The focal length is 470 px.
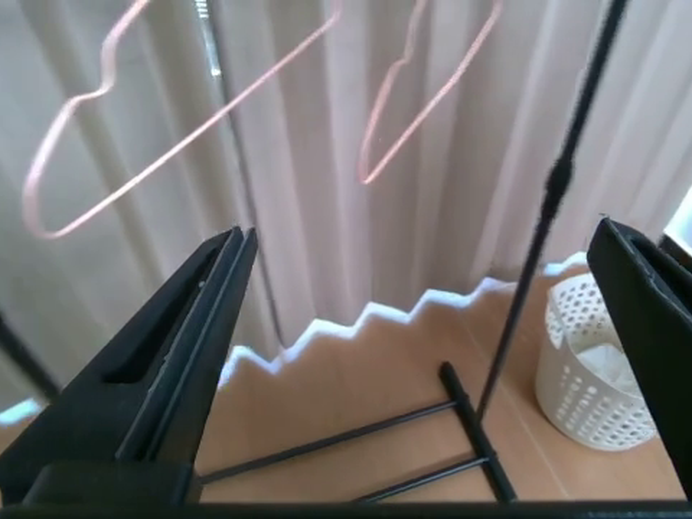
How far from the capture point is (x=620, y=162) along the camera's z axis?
130.1cm

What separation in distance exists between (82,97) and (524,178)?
101.8 centimetres

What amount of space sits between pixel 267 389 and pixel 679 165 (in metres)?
1.43

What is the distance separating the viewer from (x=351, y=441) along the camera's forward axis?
1243 mm

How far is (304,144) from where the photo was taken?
3.214ft

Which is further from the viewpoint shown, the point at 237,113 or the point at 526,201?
the point at 526,201

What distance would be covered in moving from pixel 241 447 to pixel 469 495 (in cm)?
58.9

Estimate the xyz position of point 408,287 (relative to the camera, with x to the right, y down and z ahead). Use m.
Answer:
(0.186, 0.082, 1.383)

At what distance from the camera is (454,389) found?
1.31 metres

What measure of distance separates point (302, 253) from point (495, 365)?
0.53 meters

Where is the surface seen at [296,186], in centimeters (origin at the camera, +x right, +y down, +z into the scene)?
(-10.6, -16.0, 104.7)

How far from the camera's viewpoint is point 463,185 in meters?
1.21

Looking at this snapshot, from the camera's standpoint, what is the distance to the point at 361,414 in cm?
129.8

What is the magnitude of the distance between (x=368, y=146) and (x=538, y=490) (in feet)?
3.06

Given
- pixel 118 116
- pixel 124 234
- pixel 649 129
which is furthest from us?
pixel 649 129

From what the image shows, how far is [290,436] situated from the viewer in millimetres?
1263

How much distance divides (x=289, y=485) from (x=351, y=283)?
52.7 centimetres

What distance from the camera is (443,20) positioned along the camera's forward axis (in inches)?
33.69

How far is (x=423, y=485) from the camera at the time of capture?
3.788ft

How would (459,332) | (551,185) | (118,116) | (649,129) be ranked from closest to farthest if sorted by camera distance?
1. (551,185)
2. (118,116)
3. (649,129)
4. (459,332)

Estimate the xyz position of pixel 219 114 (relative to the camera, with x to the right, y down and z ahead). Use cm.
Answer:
(-21.4, -24.9, 82.9)

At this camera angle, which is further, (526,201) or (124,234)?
(526,201)

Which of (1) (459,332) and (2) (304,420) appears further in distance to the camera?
(1) (459,332)
